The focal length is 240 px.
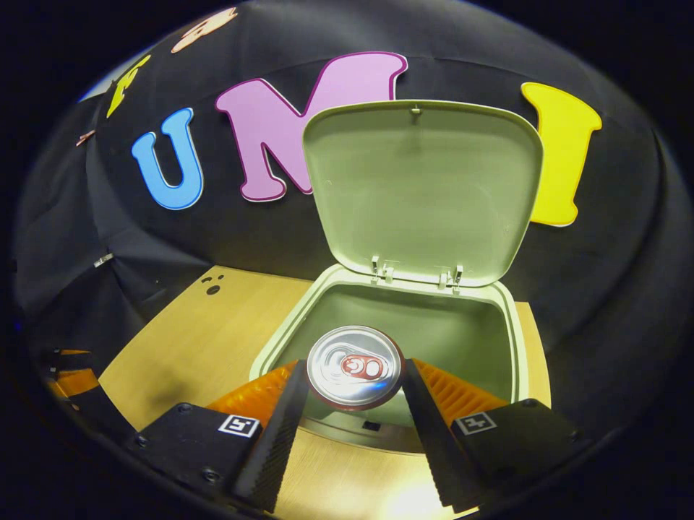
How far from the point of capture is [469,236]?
0.180 meters

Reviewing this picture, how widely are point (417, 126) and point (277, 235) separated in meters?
0.458

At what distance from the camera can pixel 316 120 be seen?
0.491ft

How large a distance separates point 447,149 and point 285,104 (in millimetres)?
304

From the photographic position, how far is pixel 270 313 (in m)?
0.572

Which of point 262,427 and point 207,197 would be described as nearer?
point 262,427

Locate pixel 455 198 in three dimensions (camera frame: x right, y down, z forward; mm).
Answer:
(83, -55, 161)

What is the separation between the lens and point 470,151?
0.129m

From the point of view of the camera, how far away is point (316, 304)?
8.95 inches

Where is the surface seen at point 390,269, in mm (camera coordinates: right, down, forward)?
(46, 11, 242)

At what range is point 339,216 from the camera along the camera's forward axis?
214 mm

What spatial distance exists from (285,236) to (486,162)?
18.44 inches

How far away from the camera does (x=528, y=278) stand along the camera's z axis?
1.329ft

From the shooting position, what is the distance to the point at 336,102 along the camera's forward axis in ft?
0.896

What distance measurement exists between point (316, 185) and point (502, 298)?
0.210 metres

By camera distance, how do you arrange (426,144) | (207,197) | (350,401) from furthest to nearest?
1. (207,197)
2. (426,144)
3. (350,401)

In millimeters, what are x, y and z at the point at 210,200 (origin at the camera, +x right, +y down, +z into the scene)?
(-338, -171, 494)

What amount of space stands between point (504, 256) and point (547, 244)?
0.924ft

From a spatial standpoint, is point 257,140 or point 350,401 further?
point 257,140

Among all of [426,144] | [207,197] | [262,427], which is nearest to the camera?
[262,427]

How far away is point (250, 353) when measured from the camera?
0.448 m

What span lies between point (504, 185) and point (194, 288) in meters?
0.882

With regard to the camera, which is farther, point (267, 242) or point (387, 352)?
point (267, 242)
